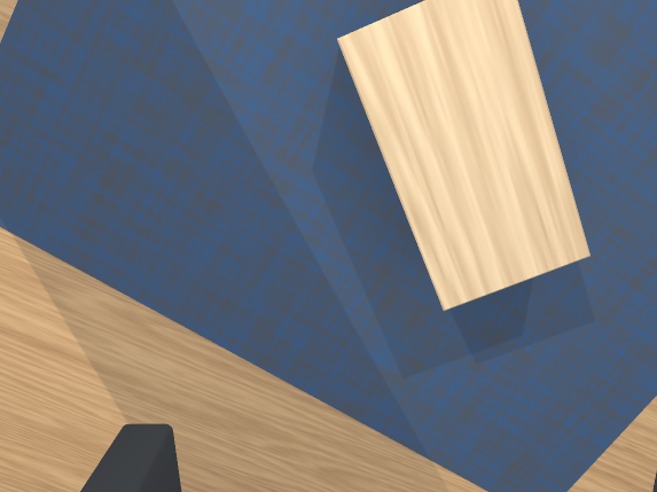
**Question:** Homework: in the wrist camera image, how far above or below the gripper axis is the block?
**Answer:** up: 4.8 cm

**Question:** Homework: in the wrist camera image, how far above or below the gripper axis is the point at (462, 189)?
**Answer:** up: 3.2 cm

**Question:** Right or left: which way to slide the gripper toward the block?
**Answer:** right

**Question:** What's the lateral misalignment of the point at (462, 189) relative to the jaws?
**Answer:** right: 2.3 cm

**Question:** Tell me the sideways offset of the point at (209, 342) relative to the end effector.
**Answer:** left: 8.4 cm

**Question:** What forward advance puts the fingertips level with the block?
**Answer:** 10.4 cm

**Question:** Estimate the camera's range to the point at (462, 189).
**Answer:** 20.2 cm

